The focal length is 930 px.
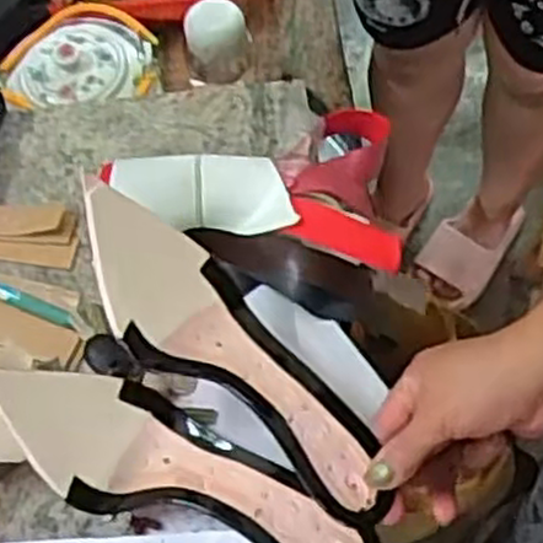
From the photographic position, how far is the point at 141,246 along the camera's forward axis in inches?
20.42

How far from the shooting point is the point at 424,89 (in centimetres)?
118.4

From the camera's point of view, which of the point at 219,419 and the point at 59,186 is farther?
the point at 59,186

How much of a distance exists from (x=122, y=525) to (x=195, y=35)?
60.0 centimetres

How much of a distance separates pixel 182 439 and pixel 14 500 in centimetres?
11.0

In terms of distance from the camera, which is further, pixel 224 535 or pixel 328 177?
pixel 328 177

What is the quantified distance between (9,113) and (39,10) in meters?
0.277

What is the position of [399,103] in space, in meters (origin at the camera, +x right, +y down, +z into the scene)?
(0.165, -0.216, 1.196)

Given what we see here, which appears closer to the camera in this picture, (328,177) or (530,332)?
(530,332)

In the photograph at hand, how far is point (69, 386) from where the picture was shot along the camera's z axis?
523mm

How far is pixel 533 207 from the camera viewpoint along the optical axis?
1385mm

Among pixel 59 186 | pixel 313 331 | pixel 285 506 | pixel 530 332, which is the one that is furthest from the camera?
pixel 59 186

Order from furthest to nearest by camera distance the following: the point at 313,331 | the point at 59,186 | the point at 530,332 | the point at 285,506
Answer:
the point at 59,186
the point at 313,331
the point at 285,506
the point at 530,332

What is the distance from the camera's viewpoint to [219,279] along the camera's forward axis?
56.3 cm

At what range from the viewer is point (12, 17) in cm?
91.8

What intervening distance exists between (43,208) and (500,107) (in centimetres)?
71.1

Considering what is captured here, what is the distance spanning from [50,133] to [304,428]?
0.309m

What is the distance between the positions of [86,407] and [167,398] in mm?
71

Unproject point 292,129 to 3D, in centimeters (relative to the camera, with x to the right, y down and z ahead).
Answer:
(1.5, -9.9, 64.7)

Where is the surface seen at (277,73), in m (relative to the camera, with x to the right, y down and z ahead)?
(0.006, -0.227, 1.065)

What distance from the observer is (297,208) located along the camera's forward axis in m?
0.606

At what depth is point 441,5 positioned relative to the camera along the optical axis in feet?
3.255

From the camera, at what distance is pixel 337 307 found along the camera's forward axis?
61.1 centimetres
